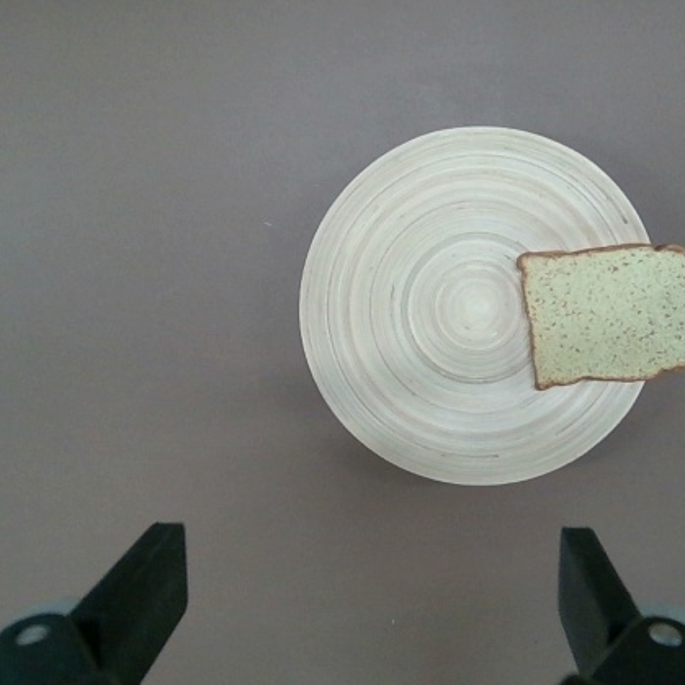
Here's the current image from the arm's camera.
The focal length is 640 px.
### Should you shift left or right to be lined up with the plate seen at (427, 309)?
right

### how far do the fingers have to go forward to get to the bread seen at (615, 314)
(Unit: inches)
13.4 inches

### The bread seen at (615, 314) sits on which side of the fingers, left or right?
right

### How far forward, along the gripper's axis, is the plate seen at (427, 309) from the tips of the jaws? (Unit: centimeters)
38.9 centimeters

